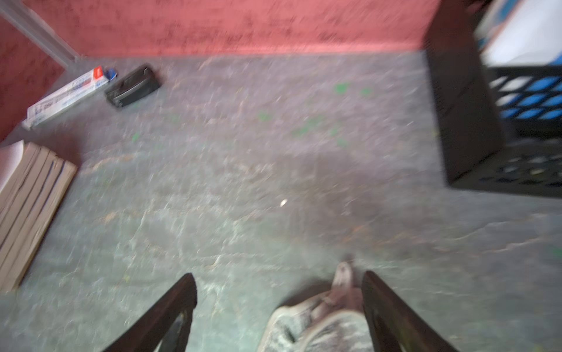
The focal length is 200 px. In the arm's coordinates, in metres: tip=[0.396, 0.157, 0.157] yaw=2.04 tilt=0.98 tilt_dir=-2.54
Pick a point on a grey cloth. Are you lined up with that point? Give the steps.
Grey cloth: at (319, 320)
Where the gripper would land if it went straight down: (304, 288)
Error right in the picture ≈ 0.015 m
Error up in the picture ≈ -0.023 m
Picture right, in the arm's axes = (cos(yaw), sin(yaw)) = (cos(2.04), sin(2.04)) = (-0.452, 0.892)
Picture up, in the arm's axes = (-sin(yaw), cos(yaw)) = (-0.892, -0.452)
Move = error right × picture right + error up × picture up = 0.015 × (-0.452, 0.892) + (-0.023) × (-0.892, -0.452) = (0.014, 0.024) m
New position = tip + move = (0.396, 0.157) + (0.014, 0.024) = (0.410, 0.181) m
Distance to move = √(0.014² + 0.024²) = 0.028 m
Lined up (within 0.02 m)? 0.028 ≥ 0.02, so no
